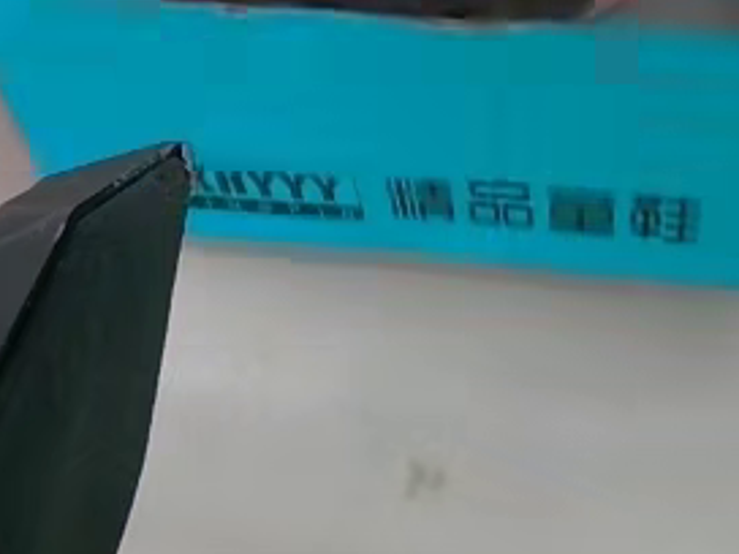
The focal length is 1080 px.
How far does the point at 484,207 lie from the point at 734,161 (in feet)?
0.198

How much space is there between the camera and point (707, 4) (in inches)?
12.00

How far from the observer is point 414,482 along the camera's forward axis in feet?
0.910

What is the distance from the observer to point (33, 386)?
0.071m

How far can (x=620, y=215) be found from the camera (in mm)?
245

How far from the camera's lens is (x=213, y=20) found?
225mm

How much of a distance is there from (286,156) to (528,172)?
0.058m

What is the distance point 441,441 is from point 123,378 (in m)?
0.200

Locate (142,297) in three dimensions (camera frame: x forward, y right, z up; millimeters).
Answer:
(91, -19, -1)

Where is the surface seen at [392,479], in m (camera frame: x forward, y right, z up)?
(0.279, 0.006, -0.050)

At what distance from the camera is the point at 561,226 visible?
0.830 ft

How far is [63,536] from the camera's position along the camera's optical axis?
75 millimetres

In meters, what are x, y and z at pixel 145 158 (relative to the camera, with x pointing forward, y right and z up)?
(0.096, -0.020, 0.011)

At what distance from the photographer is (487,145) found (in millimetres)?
236

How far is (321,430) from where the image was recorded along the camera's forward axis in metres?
0.288
